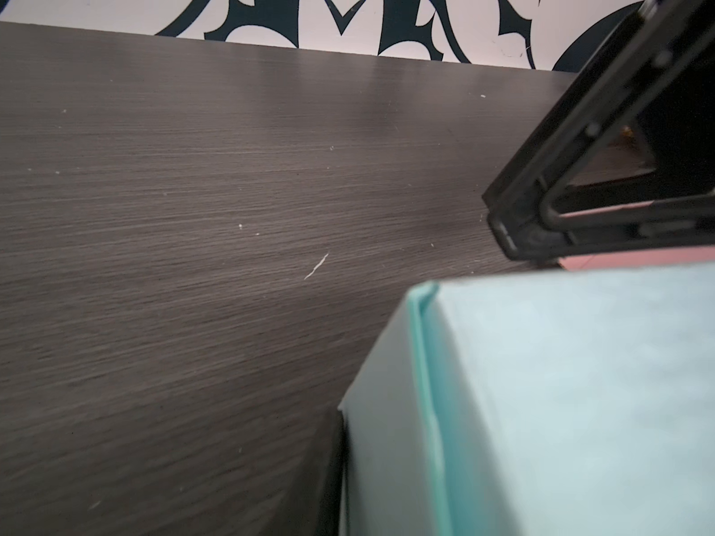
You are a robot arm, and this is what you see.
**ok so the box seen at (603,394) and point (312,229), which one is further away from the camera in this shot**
Point (312,229).

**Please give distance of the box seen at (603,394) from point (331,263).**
Roughly 15.5 cm.

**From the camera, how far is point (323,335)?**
Roughly 16.1 cm.

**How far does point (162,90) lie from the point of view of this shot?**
Roughly 27.4 cm.

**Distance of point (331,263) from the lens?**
Roughly 18.9 cm.

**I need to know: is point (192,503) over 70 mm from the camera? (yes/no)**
Yes.

